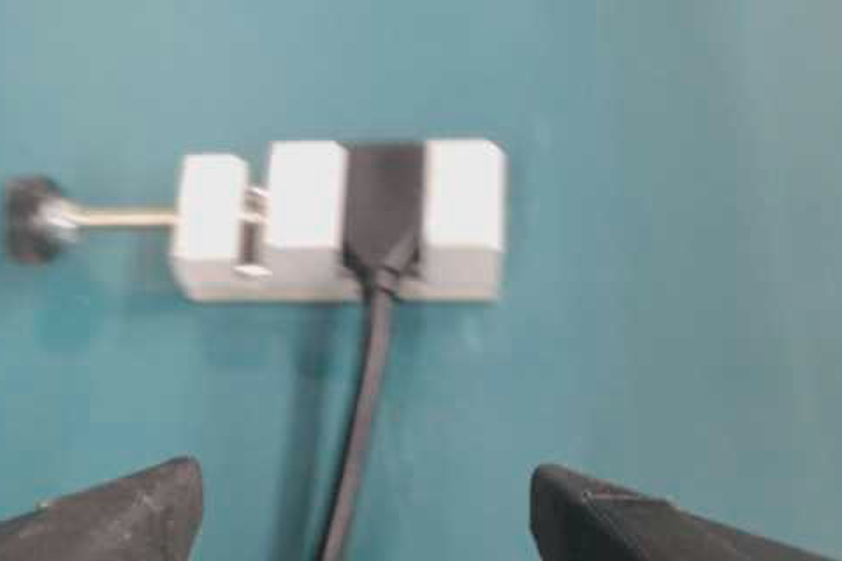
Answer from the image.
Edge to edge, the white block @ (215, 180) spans 1.3 cm.
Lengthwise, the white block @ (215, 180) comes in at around 3.0 cm.
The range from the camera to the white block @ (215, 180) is 22.8 cm.
